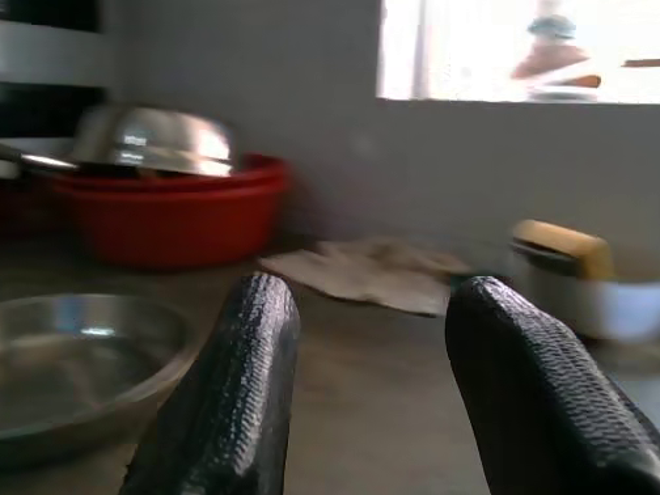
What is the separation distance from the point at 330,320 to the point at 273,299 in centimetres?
38.1

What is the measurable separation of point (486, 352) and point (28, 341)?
1.254 ft

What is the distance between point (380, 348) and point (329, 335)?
1.77 inches

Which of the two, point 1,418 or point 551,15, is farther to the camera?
point 551,15

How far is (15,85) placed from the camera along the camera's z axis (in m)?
0.870

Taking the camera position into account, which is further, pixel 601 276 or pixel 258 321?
pixel 601 276

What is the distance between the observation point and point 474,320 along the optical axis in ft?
0.293

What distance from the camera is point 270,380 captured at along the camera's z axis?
6.8 centimetres

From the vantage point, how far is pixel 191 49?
84.8 centimetres

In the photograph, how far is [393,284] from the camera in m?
0.538

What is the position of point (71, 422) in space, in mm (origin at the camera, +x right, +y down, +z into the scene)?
(-125, 84, 254)

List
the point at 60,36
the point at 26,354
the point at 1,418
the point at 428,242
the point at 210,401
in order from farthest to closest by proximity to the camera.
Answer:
the point at 60,36
the point at 428,242
the point at 26,354
the point at 1,418
the point at 210,401

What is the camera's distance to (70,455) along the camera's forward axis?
270 mm

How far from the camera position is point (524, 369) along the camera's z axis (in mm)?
71

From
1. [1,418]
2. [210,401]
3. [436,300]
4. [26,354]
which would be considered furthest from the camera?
[436,300]

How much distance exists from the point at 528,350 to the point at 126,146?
579 millimetres

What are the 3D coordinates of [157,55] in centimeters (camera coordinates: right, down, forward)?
(-29.4, -32.8, 90.2)

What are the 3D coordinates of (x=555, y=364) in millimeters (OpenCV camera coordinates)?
(29, 15, 69)

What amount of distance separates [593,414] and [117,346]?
369 millimetres

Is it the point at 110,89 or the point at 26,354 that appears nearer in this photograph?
the point at 26,354

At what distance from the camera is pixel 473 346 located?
0.293 ft

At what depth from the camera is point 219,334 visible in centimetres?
7.5

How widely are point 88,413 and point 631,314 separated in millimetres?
383
